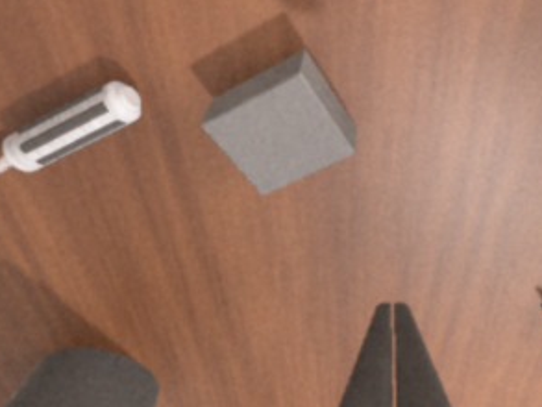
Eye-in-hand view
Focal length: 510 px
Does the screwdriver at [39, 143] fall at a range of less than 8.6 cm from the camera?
No
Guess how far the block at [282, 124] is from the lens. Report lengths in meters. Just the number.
0.157
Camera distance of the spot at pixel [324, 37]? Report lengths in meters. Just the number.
0.156
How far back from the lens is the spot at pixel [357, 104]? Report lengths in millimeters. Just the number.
168
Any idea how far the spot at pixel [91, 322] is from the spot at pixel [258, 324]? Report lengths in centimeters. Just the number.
7.6
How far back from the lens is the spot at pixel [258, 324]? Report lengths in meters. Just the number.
0.249
